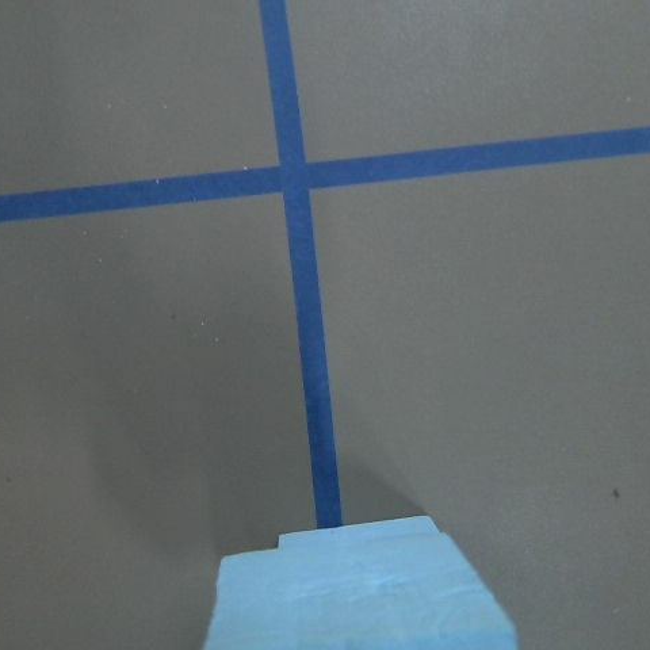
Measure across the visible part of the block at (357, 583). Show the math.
Physical size ≈ 7.2 cm
Endpoints: (218, 583), (482, 583)
Size in the image = 482 − 218 = 264 px
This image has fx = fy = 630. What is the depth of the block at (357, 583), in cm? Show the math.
Distance = focal length × physical size ÷ size in the image = 630 × 7.2 ÷ 264 = 17.2 cm
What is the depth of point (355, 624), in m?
0.150
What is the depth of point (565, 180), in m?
0.242
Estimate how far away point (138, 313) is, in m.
0.241
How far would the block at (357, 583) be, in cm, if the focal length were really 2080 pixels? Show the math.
Distance = focal length × physical size ÷ size in the image = 2080 × 7.2 ÷ 264 = 56.7 cm
